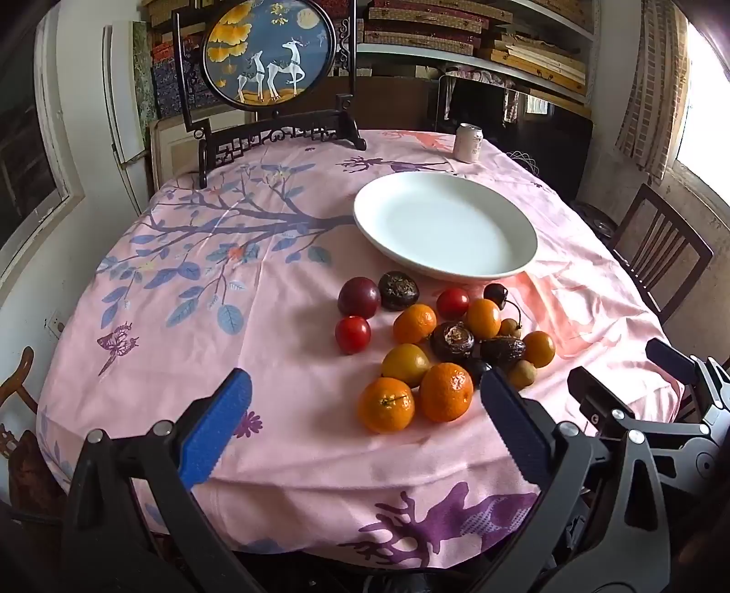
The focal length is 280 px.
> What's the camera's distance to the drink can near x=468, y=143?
556 mm
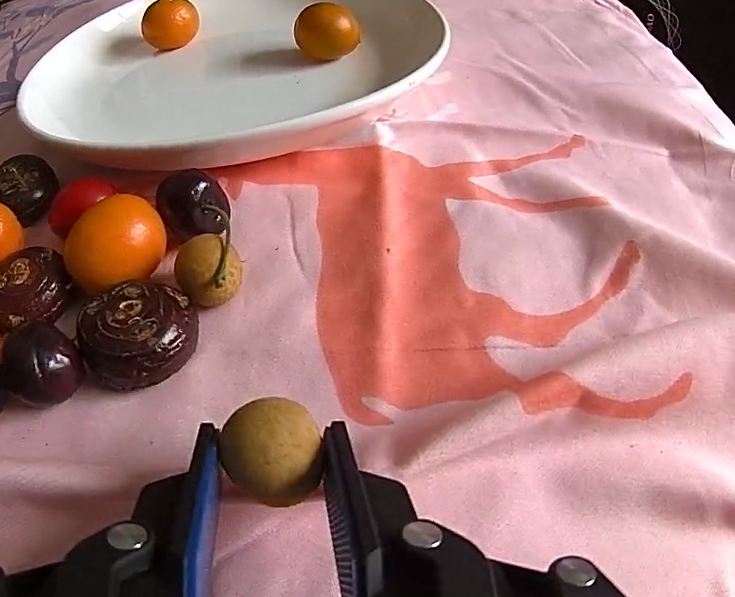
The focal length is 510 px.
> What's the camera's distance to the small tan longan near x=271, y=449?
108 mm
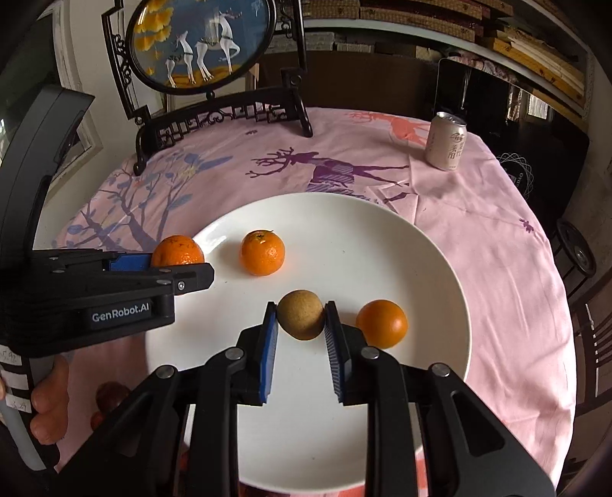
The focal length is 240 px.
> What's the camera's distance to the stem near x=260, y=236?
194 mm
